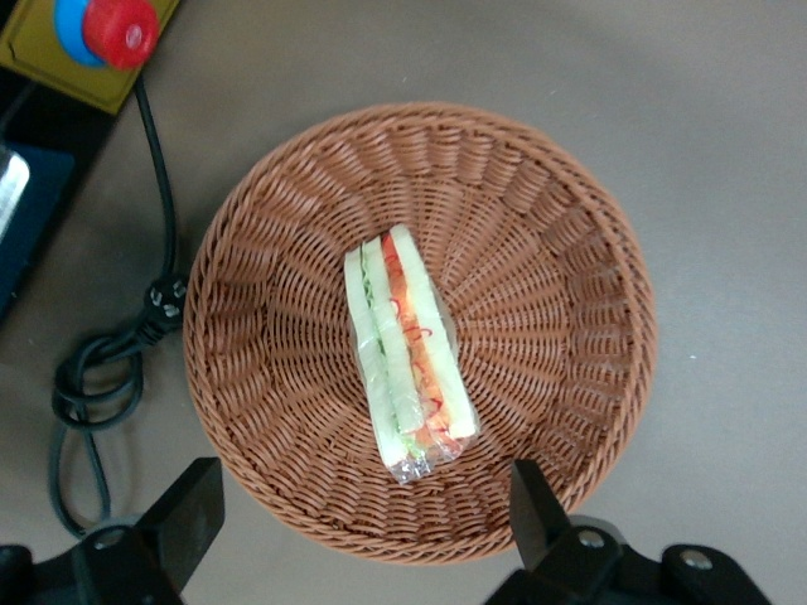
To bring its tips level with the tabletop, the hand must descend 20 centimeters.
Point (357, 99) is 0 centimeters above the tabletop.
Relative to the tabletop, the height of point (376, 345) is 9 centimeters.
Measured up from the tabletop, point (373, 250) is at 4 centimeters.
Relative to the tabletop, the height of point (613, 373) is 5 centimeters.
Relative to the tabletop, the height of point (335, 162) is 4 centimeters.
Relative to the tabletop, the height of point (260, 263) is 2 centimeters.
